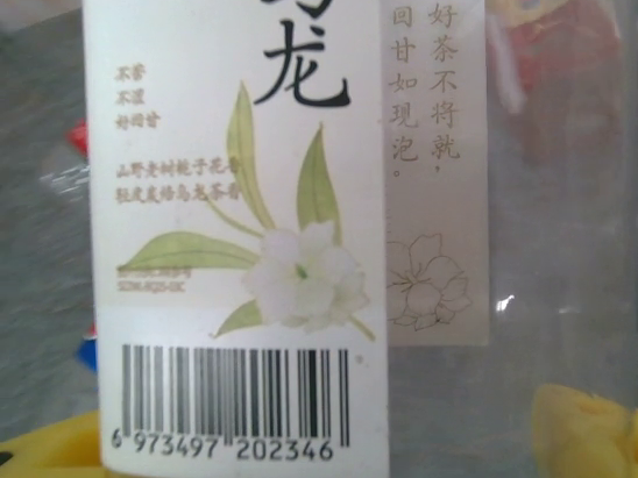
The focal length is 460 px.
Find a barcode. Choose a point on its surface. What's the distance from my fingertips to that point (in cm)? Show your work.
Where the fingertips would meet: at (379, 405), depth ~ 9.3 cm
Barcode: at (228, 394), depth ~ 5.0 cm
Ahead = object depth - fingertip depth = 5.0 - 9.3 = -4.3 cm
Right of the fingertips ~ -1.7 cm
Down from the fingertips ~ -1.8 cm
Distance = sqrt(ahead**2 + right**2 + down**2) = sqrt((-4.3)**2 + (-1.7)**2 + (-1.8)**2) = 5.0 cm
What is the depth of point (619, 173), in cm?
23.0
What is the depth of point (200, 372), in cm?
5.0
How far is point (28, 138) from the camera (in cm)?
49.4
